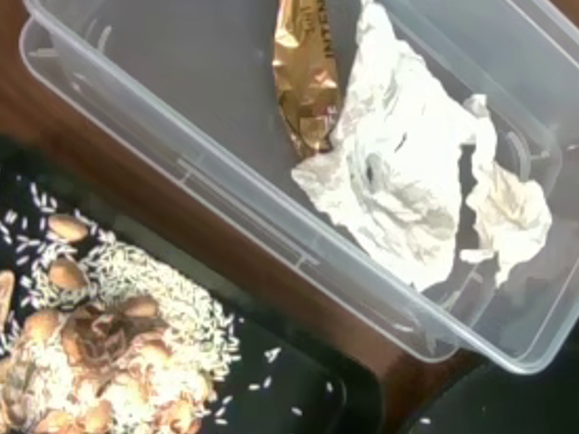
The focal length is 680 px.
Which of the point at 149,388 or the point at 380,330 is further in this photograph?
the point at 380,330

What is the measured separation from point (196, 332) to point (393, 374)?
5.09 inches

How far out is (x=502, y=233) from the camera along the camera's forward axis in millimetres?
426

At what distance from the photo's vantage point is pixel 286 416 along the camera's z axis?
1.356 ft

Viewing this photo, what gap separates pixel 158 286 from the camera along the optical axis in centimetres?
39.9

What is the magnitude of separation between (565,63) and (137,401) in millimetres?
317

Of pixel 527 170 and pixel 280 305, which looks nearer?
pixel 280 305

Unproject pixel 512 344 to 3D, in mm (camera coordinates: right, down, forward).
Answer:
(126, 72, 369)

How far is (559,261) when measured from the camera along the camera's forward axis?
38.8 cm

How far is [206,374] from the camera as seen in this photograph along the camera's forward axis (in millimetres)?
401

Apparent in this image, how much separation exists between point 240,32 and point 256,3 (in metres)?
0.02

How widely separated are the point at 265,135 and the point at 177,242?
84 mm

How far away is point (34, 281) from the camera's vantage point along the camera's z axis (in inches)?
15.11

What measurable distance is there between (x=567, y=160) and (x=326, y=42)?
0.629ft

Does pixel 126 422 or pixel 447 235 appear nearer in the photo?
pixel 126 422

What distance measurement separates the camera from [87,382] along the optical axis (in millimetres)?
381

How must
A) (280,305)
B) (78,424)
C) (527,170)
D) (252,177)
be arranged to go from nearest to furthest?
(252,177)
(78,424)
(280,305)
(527,170)

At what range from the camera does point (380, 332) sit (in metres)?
0.43

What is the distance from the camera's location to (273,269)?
0.42 m

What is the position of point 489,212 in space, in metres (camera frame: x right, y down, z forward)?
(0.132, -0.003, 0.437)

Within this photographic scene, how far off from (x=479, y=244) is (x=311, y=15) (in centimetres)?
18.2

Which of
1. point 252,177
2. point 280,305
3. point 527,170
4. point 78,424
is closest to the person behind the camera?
point 252,177

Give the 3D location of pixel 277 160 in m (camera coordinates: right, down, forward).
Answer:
(-0.006, -0.035, 0.425)
